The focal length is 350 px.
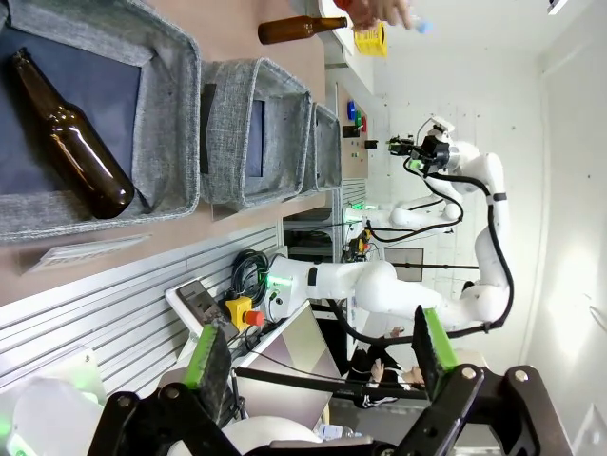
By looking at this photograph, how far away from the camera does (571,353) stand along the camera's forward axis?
6.774 feet

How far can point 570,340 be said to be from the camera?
2.120 meters

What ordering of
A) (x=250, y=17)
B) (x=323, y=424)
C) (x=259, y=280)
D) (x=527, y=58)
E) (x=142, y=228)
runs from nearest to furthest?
(x=142, y=228)
(x=250, y=17)
(x=259, y=280)
(x=323, y=424)
(x=527, y=58)

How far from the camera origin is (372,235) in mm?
2407

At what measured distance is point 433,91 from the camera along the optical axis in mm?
3184

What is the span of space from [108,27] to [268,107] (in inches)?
16.60

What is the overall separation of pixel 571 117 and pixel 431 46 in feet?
5.302

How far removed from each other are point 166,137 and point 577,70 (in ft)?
10.385

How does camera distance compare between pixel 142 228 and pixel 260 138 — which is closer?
pixel 142 228

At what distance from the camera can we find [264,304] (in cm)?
101.3

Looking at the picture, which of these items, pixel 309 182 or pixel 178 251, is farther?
pixel 309 182

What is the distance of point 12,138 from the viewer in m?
0.225

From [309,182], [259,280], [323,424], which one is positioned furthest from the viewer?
[323,424]

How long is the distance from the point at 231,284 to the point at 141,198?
51.4 centimetres

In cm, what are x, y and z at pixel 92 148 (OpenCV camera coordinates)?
(-19.7, -7.5, 27.5)

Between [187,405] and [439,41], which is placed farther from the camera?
[439,41]

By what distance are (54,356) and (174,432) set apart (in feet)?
1.492

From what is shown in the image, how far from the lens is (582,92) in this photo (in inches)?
77.96

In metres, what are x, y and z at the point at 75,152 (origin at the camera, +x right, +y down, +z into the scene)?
(-0.207, -0.069, 0.261)

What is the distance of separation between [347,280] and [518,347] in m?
3.330

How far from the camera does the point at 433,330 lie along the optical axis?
0.122 metres

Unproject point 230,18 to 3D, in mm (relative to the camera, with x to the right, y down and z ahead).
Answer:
(-138, -397, 560)

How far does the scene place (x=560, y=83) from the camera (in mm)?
2351
